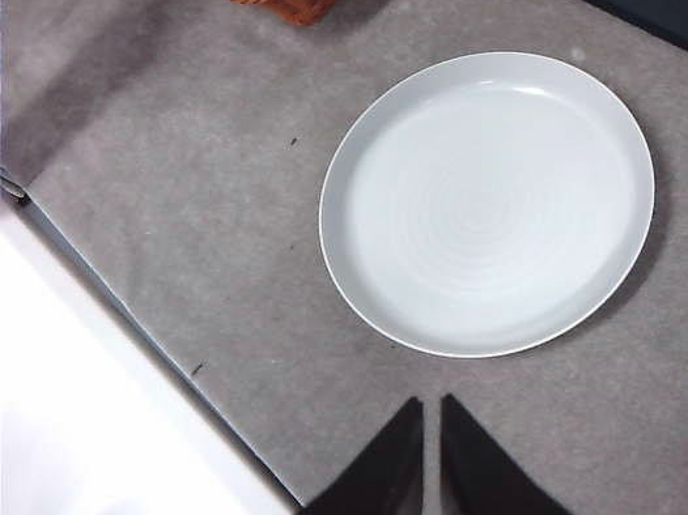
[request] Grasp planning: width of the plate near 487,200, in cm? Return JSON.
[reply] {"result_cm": 18.5}
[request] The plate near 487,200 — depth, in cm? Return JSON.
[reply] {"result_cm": 33.8}
